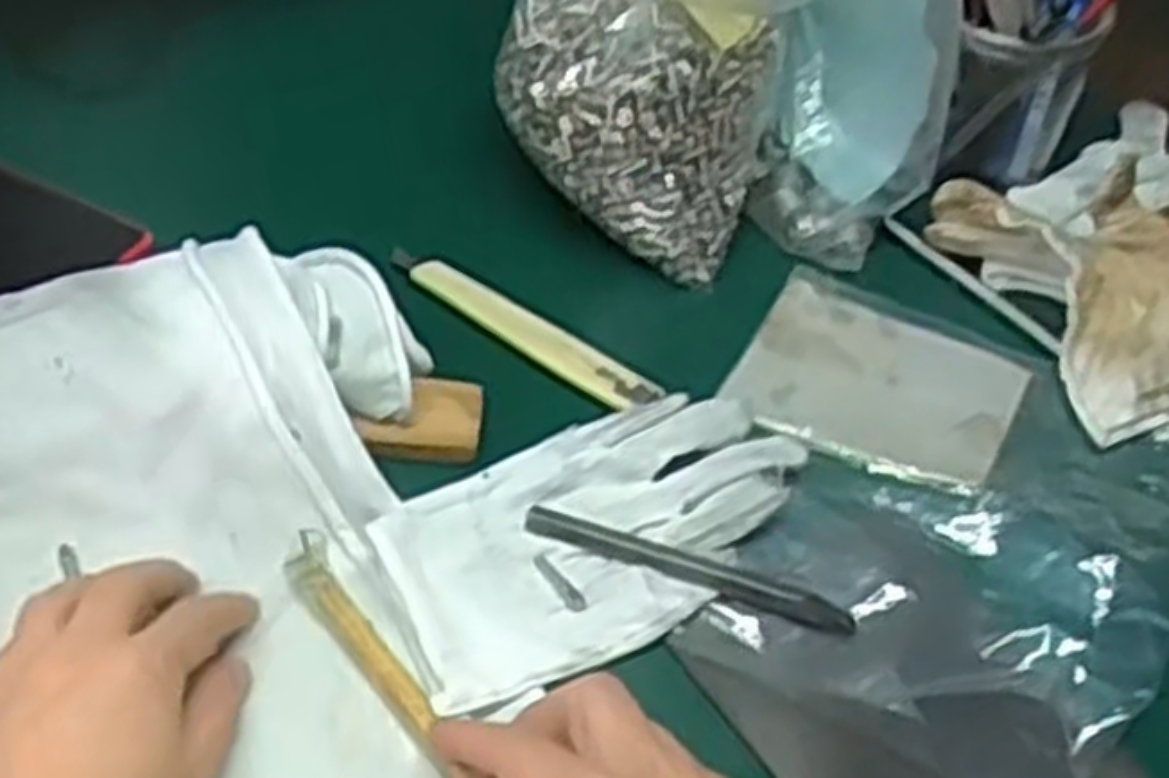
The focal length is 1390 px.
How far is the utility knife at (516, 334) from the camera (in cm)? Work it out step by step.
Edge pixels: (394, 252), (648, 402)
True span across the view ≈ 12.6 cm
Span in pixels = sqrt((648 - 394)^2 + (402 - 252)^2) = 295 px
Depth = focal length * true span / span in pixels = 1390 * 12.6 / 295 = 59.4 cm
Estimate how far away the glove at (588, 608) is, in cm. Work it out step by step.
Edge pixels: (410, 625), (803, 446)
True span across the view ≈ 16.0 cm
Span in pixels = sqrt((803 - 410)^2 + (625 - 446)^2) = 432 px
Depth = focal length * true span / span in pixels = 1390 * 16.0 / 432 = 51.5 cm
